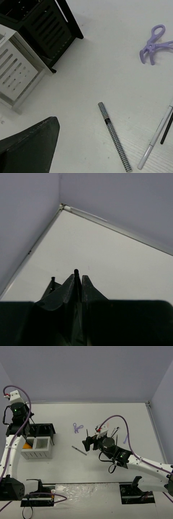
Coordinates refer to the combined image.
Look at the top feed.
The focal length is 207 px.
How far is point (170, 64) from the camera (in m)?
0.385
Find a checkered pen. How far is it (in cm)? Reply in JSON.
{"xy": [114, 135], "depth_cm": 33.7}
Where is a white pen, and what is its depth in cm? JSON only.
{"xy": [155, 138], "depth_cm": 32.4}
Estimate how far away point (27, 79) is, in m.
0.396
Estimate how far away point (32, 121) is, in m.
0.391
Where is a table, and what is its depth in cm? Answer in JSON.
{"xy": [107, 0], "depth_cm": 50.4}
